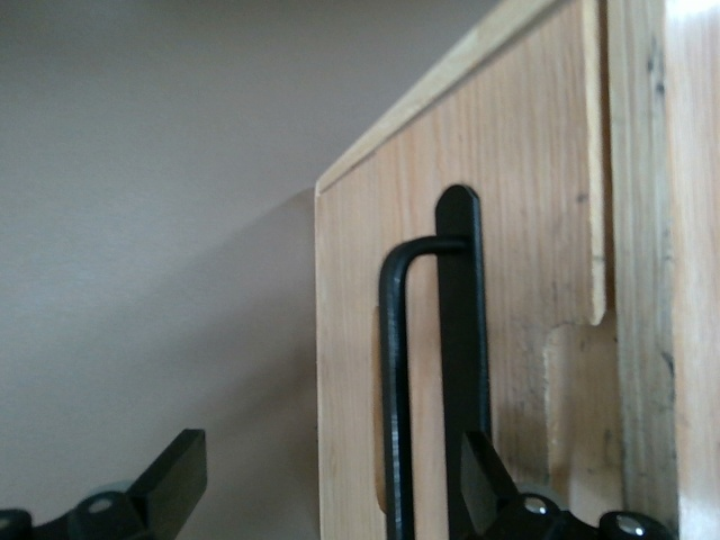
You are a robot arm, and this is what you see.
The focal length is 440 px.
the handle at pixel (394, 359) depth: 155 mm.
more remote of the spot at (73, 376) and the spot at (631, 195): The spot at (73, 376).
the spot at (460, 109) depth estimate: 170 mm.
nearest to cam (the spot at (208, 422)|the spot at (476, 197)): The spot at (476, 197).
